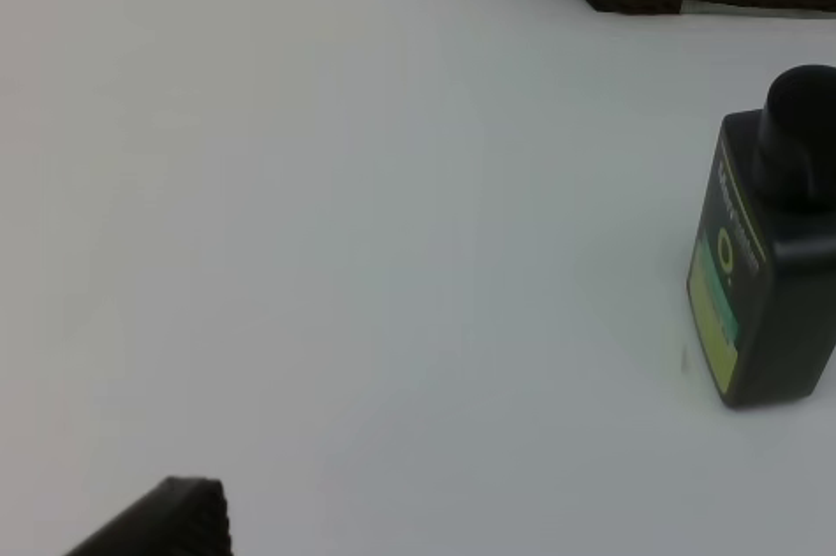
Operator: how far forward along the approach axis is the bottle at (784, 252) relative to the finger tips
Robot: approximately 19.9 centimetres
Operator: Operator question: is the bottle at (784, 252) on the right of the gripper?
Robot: yes
